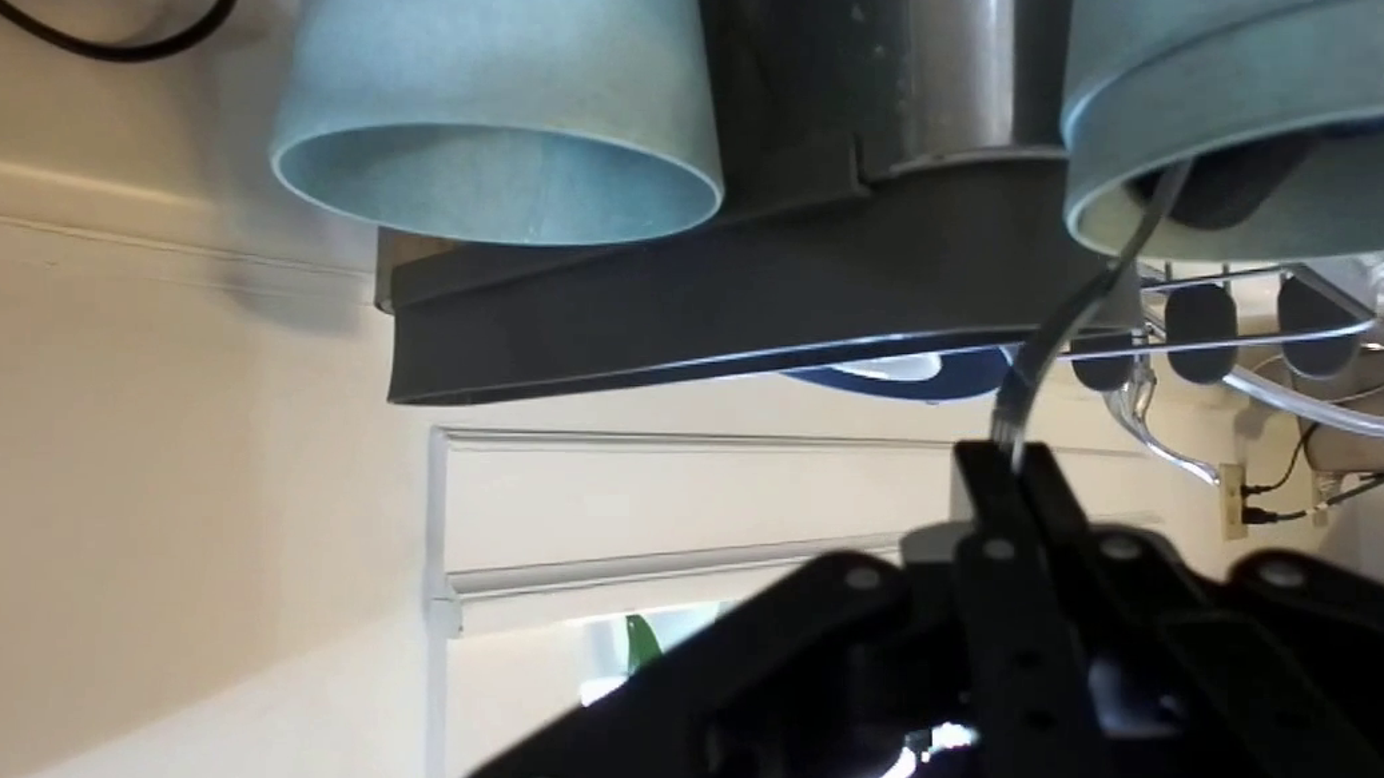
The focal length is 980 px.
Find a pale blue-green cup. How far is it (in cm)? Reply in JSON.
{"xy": [497, 111], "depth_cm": 16.4}
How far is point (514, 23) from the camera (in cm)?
17.0
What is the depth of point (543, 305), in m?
0.310
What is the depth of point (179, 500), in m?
0.401
